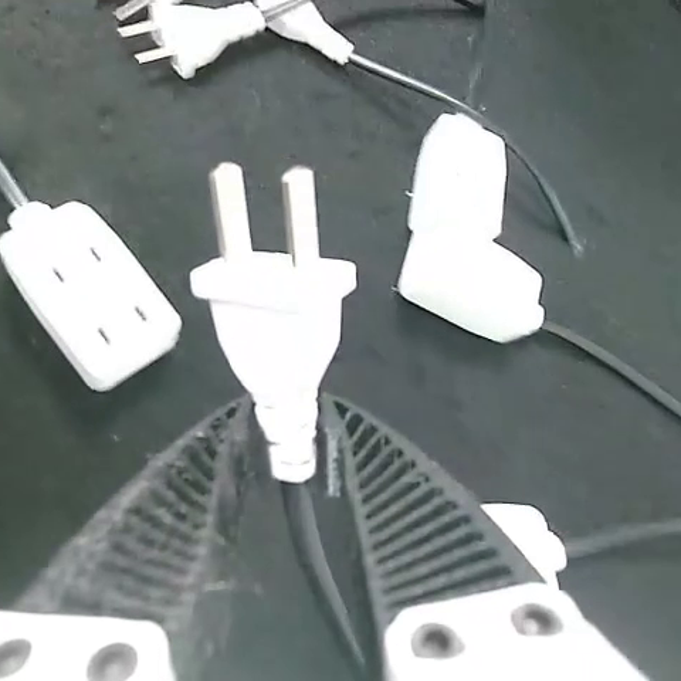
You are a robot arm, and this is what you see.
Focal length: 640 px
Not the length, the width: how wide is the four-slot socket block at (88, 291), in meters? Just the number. 0.032
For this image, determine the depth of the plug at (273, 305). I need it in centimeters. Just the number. 10.8
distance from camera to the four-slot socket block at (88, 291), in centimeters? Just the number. 18.3
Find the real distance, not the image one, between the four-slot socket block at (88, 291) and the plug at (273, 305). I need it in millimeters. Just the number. 97
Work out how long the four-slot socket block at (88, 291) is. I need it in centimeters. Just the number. 5.9
